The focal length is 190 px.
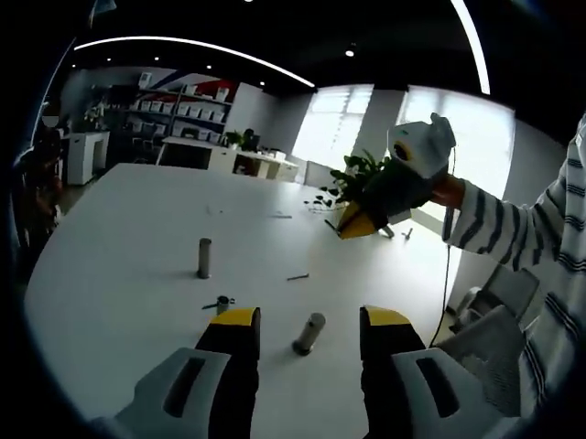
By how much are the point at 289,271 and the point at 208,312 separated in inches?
7.54

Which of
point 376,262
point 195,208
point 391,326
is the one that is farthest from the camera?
point 376,262

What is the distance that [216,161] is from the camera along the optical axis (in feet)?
8.368

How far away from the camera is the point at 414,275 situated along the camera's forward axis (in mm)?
547

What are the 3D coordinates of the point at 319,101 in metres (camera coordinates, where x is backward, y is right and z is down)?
(-3.757, 0.281, -2.783)

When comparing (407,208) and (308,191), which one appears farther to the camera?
(308,191)

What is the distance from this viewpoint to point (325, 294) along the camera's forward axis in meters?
0.343

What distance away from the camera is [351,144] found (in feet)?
10.302

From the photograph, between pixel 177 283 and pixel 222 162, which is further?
pixel 222 162

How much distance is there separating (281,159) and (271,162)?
0.464 m

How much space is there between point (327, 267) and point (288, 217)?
0.942 ft

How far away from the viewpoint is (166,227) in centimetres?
34.9

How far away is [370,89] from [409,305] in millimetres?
3685

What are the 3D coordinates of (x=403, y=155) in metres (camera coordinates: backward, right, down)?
(-0.197, 0.113, -0.079)

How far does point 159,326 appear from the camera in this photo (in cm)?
15.9

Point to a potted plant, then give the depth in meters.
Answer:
(352, 183), 0.887 meters

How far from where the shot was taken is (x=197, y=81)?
338.0 cm

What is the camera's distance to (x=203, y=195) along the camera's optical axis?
599 mm
